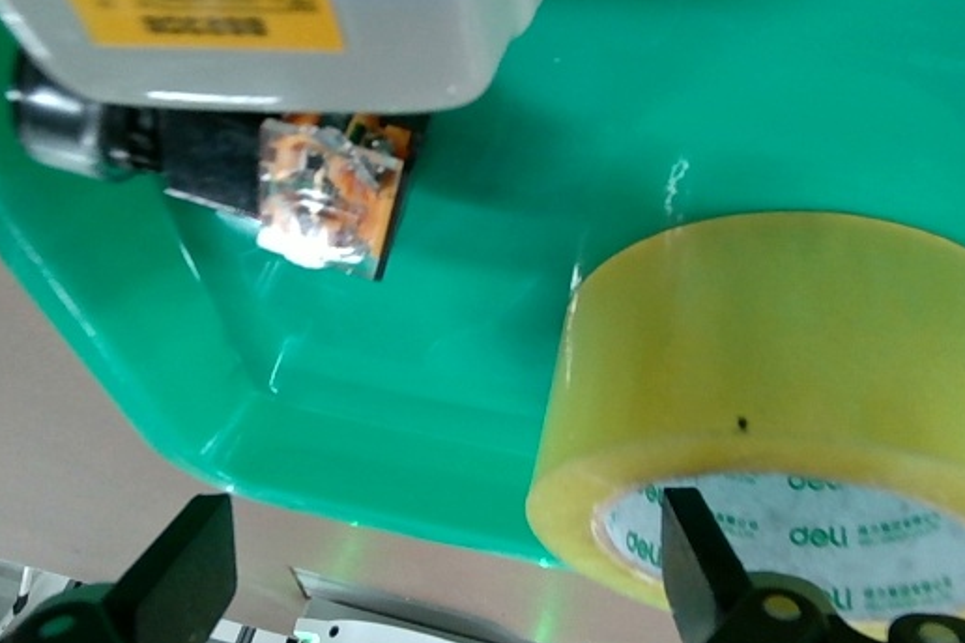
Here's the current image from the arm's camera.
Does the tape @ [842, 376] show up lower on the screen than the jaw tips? no
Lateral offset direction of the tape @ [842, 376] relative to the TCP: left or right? right
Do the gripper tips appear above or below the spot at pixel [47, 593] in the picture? above
